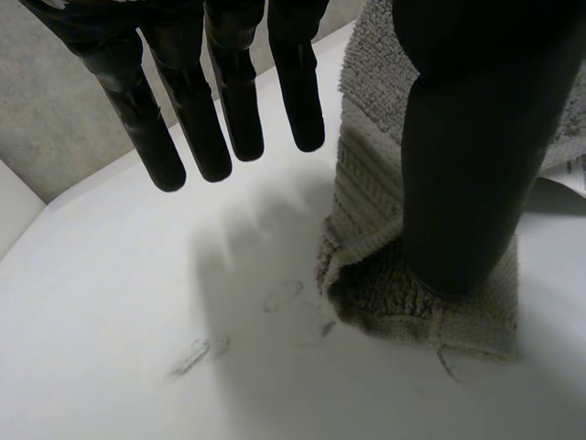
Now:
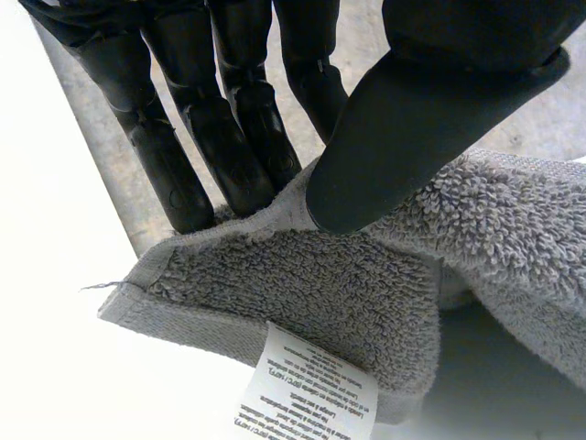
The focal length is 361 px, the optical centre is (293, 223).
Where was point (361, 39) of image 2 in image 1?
out of view
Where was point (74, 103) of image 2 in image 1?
out of view
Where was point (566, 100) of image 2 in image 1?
out of view
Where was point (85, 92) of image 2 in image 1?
out of view
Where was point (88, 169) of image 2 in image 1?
out of view
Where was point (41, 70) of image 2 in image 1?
out of view
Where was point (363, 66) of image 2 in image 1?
out of view
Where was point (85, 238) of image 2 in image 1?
out of view
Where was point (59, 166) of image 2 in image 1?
out of view
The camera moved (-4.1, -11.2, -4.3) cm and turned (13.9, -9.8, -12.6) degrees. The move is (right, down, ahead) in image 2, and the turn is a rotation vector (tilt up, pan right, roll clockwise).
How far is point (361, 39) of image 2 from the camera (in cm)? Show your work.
In image 1: out of view, so can't triangulate
Depth ≈ 64.6 cm
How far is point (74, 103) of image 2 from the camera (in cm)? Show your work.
In image 1: out of view, so can't triangulate
Depth ≈ 63.4 cm
